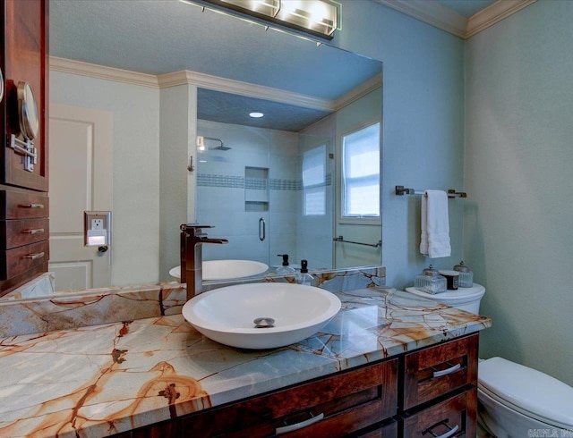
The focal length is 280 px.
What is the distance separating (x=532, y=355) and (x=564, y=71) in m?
1.50

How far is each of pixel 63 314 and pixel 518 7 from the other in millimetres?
2598

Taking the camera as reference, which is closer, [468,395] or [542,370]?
[468,395]

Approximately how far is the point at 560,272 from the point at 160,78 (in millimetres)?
2084

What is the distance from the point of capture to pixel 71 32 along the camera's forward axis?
990 mm

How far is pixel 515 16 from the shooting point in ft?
5.21

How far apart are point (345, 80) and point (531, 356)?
1.81 m

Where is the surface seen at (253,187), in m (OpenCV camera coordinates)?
(-0.15, -0.15, 1.29)

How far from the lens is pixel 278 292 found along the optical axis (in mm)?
1115

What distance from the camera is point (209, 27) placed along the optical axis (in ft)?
3.93

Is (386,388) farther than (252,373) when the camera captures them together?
Yes

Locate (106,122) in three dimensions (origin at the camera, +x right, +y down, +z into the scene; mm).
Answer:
(-645, -349, 1014)

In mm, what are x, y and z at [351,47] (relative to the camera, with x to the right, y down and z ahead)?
(340, -898, 1478)

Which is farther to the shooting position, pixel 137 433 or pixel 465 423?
pixel 465 423

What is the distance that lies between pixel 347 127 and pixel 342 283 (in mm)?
833

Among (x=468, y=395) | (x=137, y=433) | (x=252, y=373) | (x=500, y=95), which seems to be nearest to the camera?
(x=137, y=433)

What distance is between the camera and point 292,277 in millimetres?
1339

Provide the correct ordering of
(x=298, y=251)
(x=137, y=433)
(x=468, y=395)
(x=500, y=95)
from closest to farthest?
1. (x=137, y=433)
2. (x=468, y=395)
3. (x=298, y=251)
4. (x=500, y=95)

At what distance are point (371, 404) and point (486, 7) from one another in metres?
2.18

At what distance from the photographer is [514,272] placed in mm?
1617

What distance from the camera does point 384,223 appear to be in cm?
158

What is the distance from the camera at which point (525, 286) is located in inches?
61.7

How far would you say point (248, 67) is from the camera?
1.28 m
